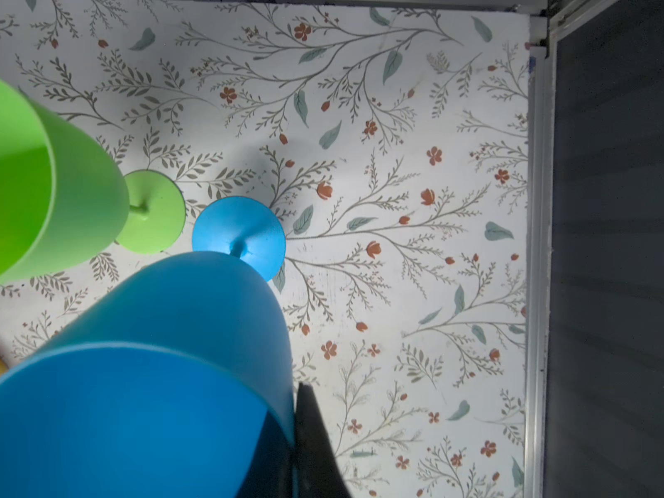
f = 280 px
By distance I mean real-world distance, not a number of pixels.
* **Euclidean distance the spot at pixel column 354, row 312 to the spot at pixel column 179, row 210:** 20 centimeters
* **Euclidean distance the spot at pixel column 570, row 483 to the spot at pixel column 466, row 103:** 42 centimeters
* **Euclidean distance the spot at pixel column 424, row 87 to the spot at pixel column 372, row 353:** 26 centimeters
